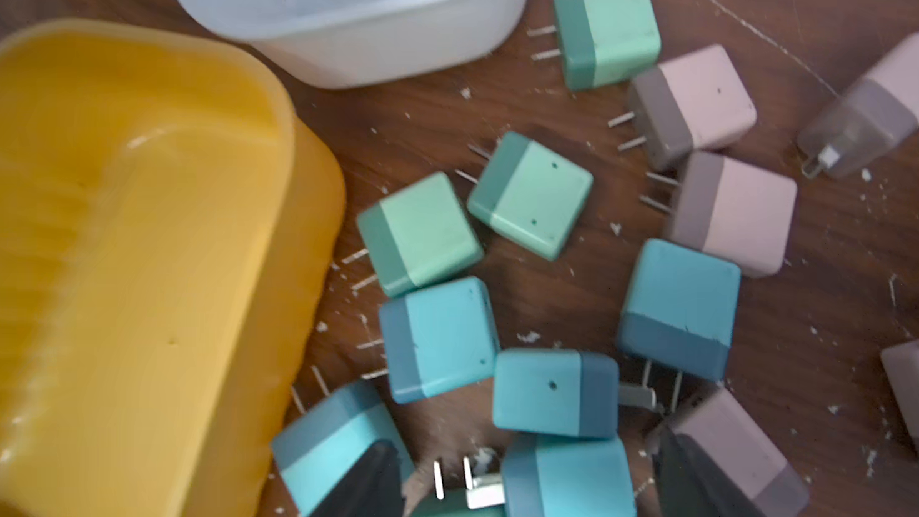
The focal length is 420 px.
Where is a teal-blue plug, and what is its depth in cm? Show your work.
Location: (561, 486)
Edge pixels: (467, 498), (629, 471)
Size in the image = sqrt((629 - 467)^2 + (498 - 471)^2) = 164 px
Physical size: about 6.6 cm
Depth = focal length * physical size / size in the image = 420 * 6.6 / 164 = 16.9 cm
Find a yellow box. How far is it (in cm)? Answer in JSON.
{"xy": [119, 194], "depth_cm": 24.2}
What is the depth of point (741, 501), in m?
0.07
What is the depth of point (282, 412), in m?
0.20
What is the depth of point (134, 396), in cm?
21.7
